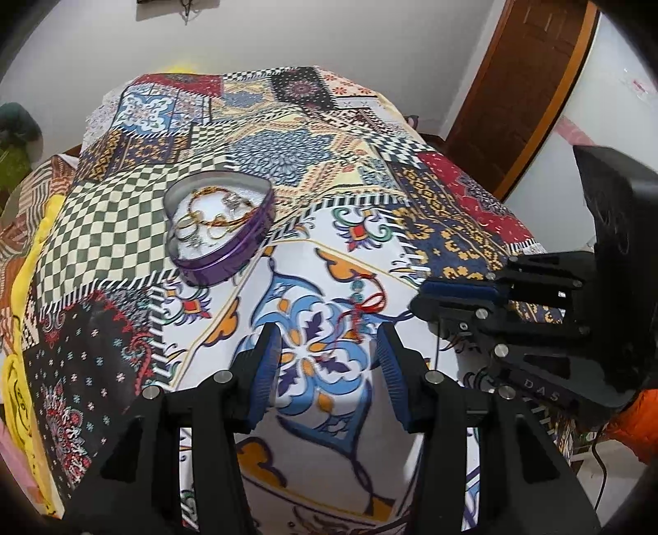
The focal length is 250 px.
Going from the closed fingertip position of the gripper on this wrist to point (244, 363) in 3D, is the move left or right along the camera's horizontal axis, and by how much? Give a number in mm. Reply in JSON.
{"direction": "left", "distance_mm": 32}

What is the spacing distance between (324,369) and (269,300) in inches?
2.21

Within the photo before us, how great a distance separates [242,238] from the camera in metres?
0.172

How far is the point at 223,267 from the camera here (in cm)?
17.3

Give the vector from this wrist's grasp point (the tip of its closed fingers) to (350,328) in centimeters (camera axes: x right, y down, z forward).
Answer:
(1.2, 0.1, 0.9)

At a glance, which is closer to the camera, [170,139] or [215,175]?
[215,175]

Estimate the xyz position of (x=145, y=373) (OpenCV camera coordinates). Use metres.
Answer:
(-0.122, 0.071, 0.123)

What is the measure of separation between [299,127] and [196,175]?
7.09 inches

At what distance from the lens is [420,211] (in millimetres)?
248

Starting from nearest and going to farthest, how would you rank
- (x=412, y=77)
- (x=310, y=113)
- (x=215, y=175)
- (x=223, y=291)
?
(x=223, y=291)
(x=215, y=175)
(x=310, y=113)
(x=412, y=77)

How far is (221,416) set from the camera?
0.059 metres

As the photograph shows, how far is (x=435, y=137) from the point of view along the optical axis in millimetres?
1932

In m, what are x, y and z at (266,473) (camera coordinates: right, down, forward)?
(-0.029, 0.095, 0.084)

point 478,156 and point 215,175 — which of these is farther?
point 478,156

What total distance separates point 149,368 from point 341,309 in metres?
0.136

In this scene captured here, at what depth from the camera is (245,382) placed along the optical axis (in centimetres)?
7.6

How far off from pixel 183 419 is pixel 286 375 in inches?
2.55

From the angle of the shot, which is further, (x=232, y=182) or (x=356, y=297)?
(x=232, y=182)

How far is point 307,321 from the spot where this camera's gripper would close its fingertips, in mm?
15

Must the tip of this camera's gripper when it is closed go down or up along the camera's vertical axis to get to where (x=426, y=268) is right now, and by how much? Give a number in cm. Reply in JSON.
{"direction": "up", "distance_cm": 3.2}

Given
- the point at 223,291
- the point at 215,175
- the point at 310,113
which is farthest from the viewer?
the point at 310,113

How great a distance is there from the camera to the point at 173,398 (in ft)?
0.215

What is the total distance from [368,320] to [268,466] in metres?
0.098

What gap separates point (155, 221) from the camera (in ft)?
0.664

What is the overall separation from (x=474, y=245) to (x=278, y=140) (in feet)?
0.844

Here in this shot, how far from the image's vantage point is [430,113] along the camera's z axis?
169.6 cm

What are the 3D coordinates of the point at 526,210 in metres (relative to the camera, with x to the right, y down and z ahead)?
(0.948, -0.265, 0.929)
